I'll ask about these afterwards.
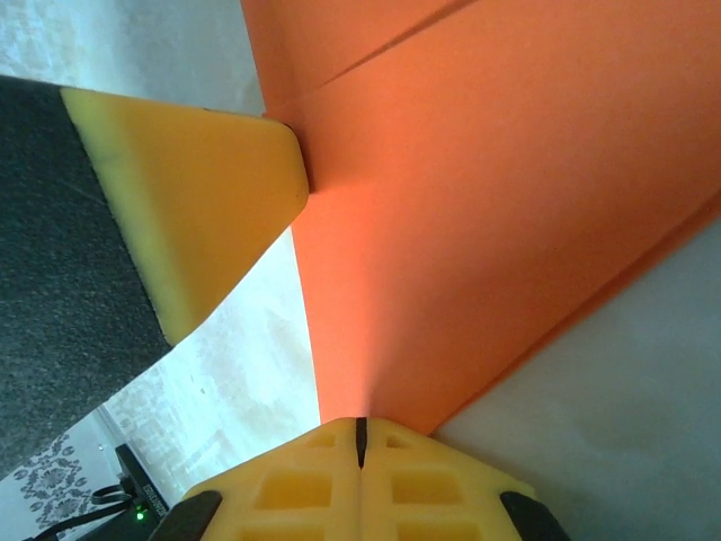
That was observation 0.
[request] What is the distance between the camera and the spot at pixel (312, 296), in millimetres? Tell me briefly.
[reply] It's roughly 99 millimetres from the lens.
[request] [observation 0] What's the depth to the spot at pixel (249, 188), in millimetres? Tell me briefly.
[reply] Estimated at 71 millimetres.
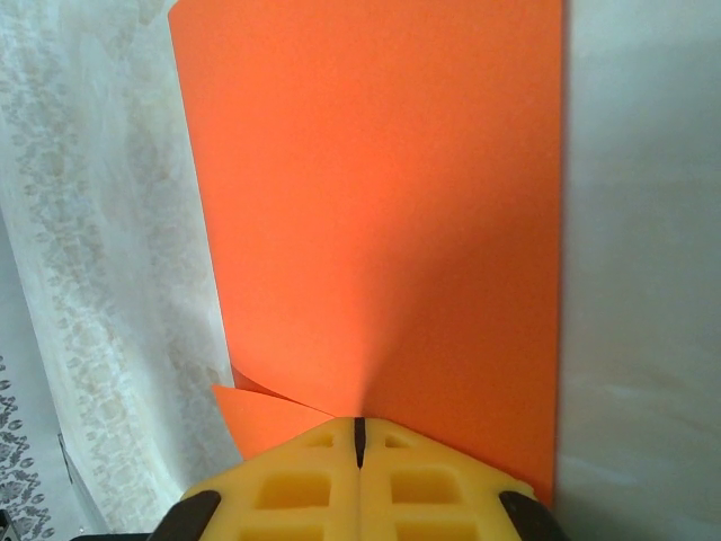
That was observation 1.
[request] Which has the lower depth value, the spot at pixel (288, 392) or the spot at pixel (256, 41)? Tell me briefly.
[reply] Going with the spot at pixel (256, 41).
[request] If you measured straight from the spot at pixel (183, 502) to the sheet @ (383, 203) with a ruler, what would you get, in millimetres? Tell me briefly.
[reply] Somewhere around 54 millimetres.
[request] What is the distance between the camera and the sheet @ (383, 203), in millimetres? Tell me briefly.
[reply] Estimated at 75 millimetres.
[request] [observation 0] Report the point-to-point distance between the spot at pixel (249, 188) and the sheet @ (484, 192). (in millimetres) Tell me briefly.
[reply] They're about 36 millimetres apart.
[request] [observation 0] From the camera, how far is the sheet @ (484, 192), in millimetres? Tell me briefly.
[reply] The camera is 60 millimetres from the sheet @ (484, 192).
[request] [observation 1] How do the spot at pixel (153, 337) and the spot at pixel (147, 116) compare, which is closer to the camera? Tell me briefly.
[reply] The spot at pixel (147, 116) is closer to the camera.
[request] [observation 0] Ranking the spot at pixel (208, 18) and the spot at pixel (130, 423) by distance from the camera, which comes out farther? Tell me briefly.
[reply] The spot at pixel (130, 423) sits farther back.
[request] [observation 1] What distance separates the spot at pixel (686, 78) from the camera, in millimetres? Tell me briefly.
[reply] Around 44 millimetres.
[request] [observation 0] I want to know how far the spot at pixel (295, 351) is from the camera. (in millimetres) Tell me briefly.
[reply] 113 millimetres or so.
